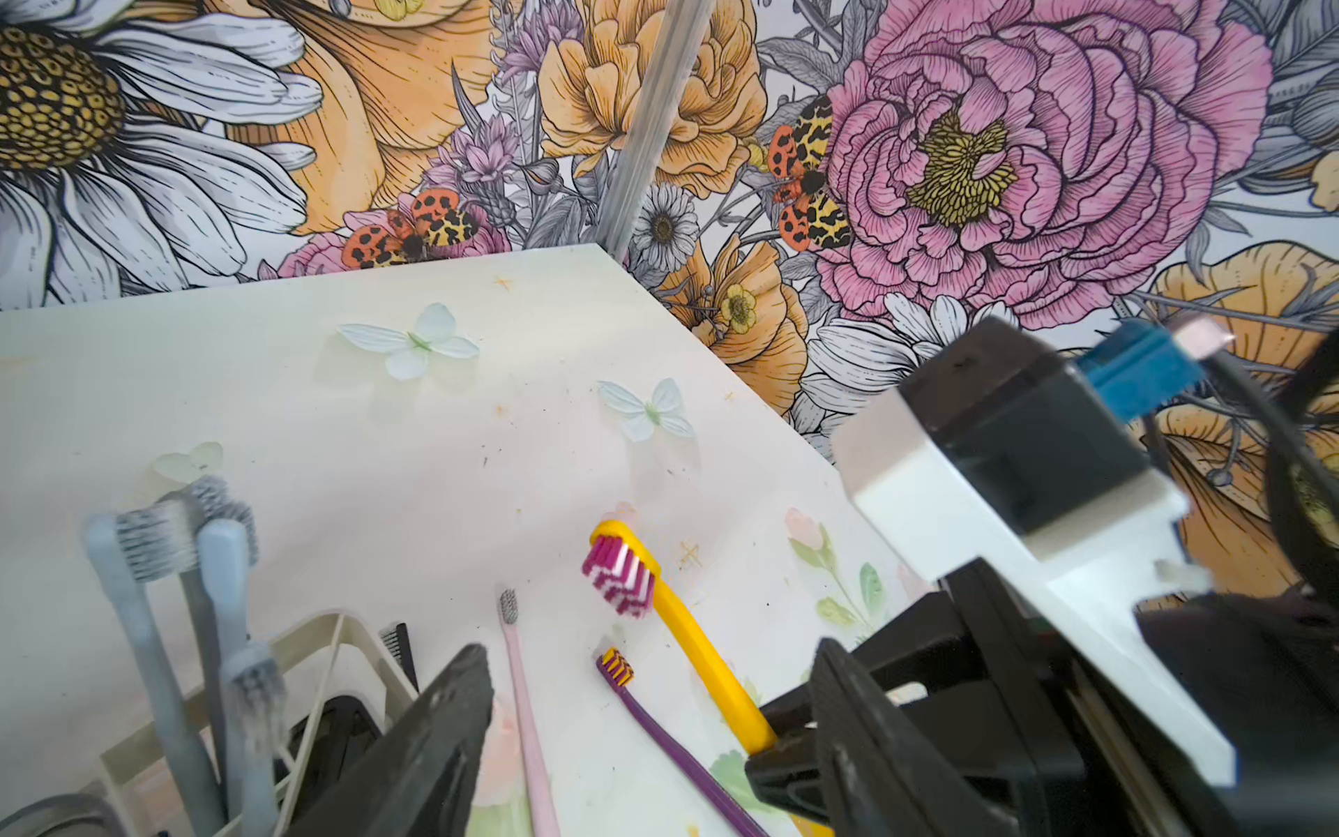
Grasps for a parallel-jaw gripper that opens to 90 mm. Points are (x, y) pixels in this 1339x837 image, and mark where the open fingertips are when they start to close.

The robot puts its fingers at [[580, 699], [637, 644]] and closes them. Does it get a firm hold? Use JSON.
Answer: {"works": true}

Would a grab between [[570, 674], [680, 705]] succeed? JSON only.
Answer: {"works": false, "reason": "slips"}

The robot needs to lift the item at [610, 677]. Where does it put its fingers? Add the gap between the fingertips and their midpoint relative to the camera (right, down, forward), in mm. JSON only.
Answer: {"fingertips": [[591, 700], [642, 666]], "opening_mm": 41, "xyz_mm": [-26, 174, 315]}

